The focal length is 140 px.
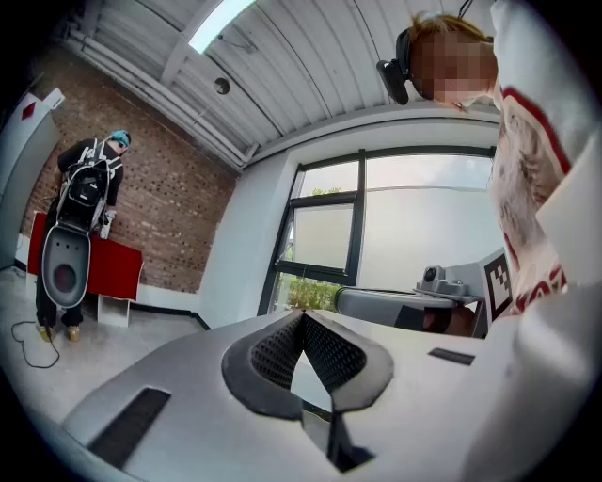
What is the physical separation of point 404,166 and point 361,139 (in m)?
0.59

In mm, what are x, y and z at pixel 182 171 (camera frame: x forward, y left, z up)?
(1558, 1673, 965)

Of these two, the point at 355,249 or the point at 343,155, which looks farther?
the point at 343,155

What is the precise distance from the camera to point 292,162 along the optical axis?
188.5 cm

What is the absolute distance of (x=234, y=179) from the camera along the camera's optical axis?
2325 millimetres

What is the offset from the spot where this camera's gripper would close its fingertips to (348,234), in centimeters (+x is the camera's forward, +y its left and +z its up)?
(128.6, -47.7, 10.1)

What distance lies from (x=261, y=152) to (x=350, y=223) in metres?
1.81

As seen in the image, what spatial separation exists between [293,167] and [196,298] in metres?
2.45

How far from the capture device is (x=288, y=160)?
181.2cm

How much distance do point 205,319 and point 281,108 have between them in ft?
9.63

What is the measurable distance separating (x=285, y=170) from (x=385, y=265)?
5.331 ft

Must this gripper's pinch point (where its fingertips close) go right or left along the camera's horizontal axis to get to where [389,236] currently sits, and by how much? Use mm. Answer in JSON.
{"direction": "right", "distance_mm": 808}

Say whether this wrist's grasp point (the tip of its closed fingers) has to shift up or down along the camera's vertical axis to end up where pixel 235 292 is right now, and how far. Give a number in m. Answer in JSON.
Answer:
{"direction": "down", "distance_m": 0.509}

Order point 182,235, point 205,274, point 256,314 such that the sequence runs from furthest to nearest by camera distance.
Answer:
point 205,274 → point 182,235 → point 256,314

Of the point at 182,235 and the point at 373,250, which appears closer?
the point at 373,250

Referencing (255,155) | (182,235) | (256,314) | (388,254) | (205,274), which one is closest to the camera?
(388,254)

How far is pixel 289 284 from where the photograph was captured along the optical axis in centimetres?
154.8

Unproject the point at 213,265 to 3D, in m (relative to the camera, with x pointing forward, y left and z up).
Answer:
(1.818, 1.249, -0.377)

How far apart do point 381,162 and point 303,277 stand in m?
1.62

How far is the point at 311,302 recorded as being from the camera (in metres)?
1.35

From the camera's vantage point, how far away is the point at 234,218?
1930 millimetres

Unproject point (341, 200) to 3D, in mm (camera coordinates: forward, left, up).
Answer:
(1481, -448, 421)

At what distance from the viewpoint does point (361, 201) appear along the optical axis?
1.32 meters

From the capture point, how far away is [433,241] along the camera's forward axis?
37.77 inches

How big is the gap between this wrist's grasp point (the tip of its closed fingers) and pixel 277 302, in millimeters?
1620

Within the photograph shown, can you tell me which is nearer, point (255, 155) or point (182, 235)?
point (182, 235)

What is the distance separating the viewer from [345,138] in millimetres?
1459
